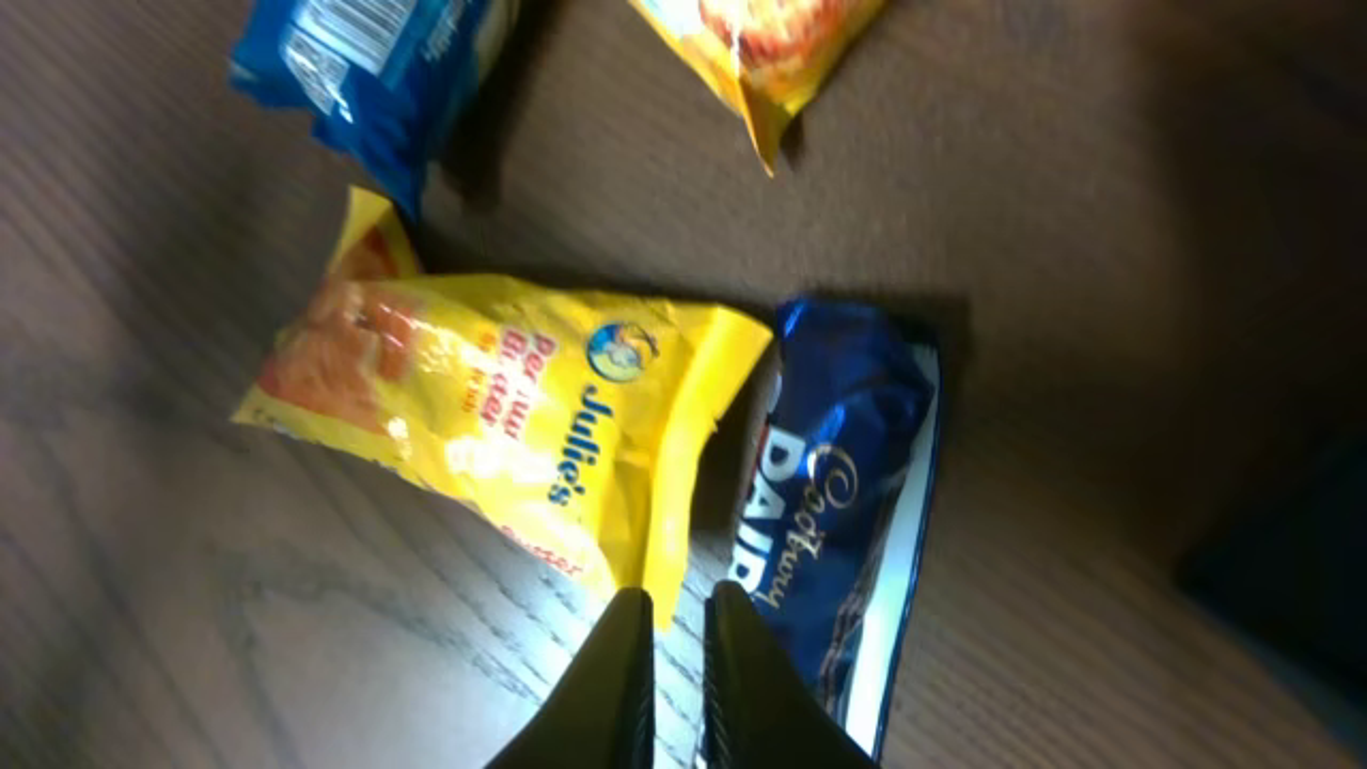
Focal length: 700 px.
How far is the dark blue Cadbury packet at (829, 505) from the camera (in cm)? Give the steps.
True size ≈ 2.5 cm
Opposite edges: (751, 491), (887, 517)
Size in the image = √((887 - 751)² + (517 - 491)²) = 138 px
Distance = focal length · true size / size in the image = 700 · 2.5 / 138 = 12.7 cm
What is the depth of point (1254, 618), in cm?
12.8
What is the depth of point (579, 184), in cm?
16.1
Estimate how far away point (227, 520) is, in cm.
19.0
